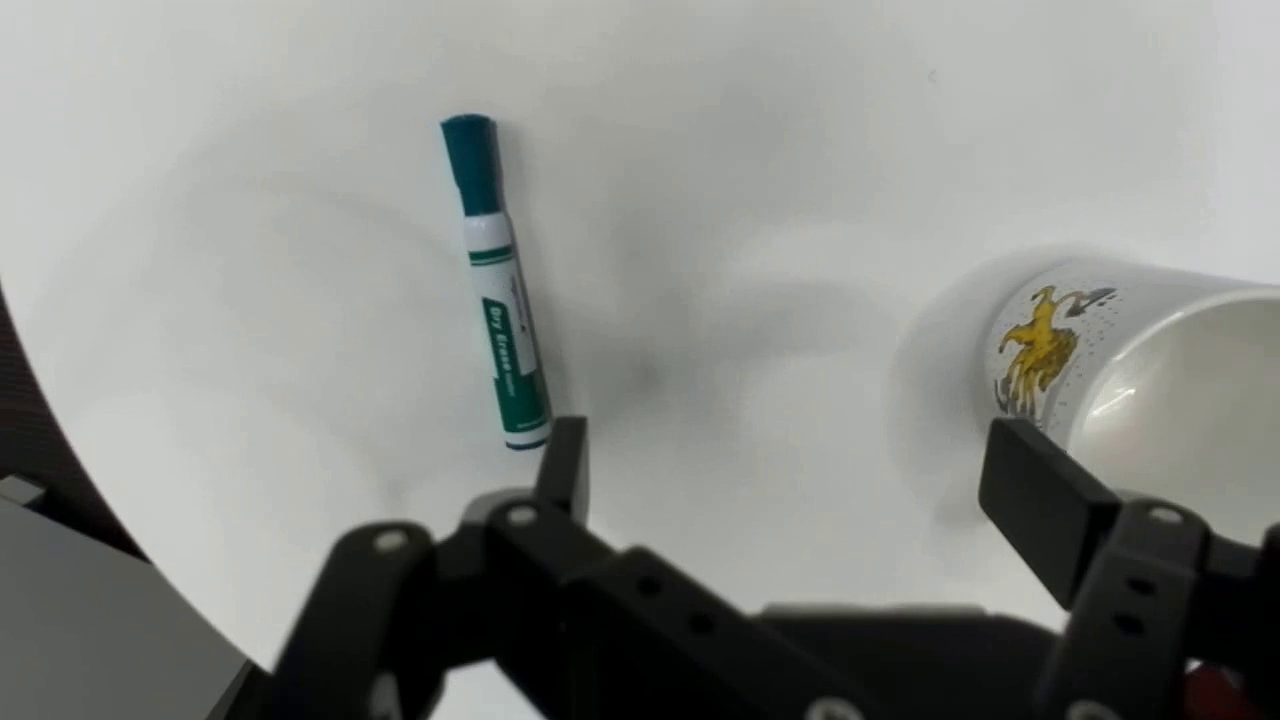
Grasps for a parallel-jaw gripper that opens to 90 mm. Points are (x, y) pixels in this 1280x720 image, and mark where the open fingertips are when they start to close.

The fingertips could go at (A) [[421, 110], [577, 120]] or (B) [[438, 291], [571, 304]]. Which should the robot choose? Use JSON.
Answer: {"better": "B", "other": "off_balance"}

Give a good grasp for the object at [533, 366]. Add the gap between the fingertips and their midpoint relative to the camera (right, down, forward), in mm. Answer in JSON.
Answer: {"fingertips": [[454, 297], [550, 285]], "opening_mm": 39, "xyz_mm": [-56, -29, 294]}

